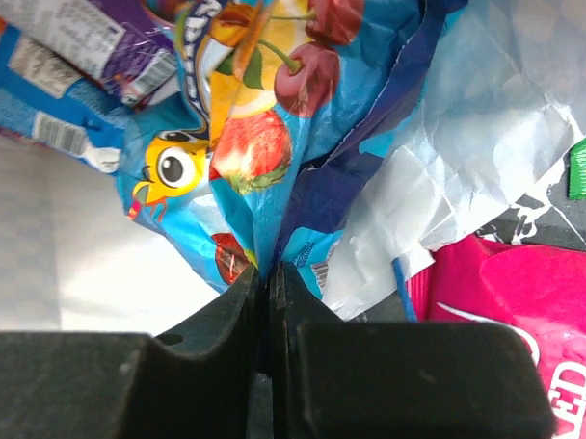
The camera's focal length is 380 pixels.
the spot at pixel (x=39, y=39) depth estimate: 0.217 metres
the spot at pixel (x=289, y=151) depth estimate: 0.130 metres
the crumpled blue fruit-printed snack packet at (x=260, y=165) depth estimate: 0.130 metres
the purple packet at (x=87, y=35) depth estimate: 0.212 metres
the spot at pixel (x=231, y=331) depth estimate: 0.077 metres
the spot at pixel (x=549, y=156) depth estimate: 0.164 metres
